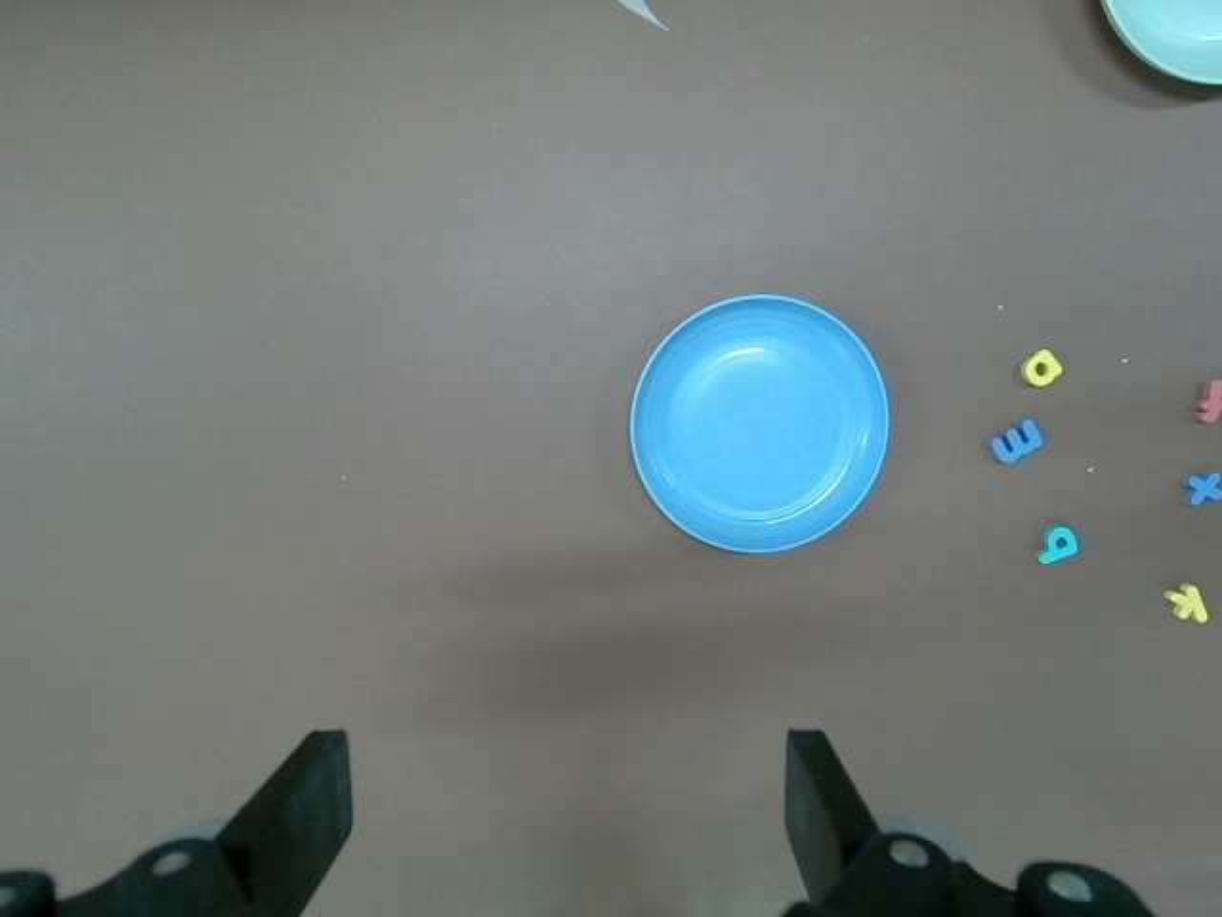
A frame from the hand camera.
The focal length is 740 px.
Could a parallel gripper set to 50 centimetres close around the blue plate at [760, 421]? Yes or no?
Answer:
yes
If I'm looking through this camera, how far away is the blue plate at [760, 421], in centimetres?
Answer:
58.0 centimetres
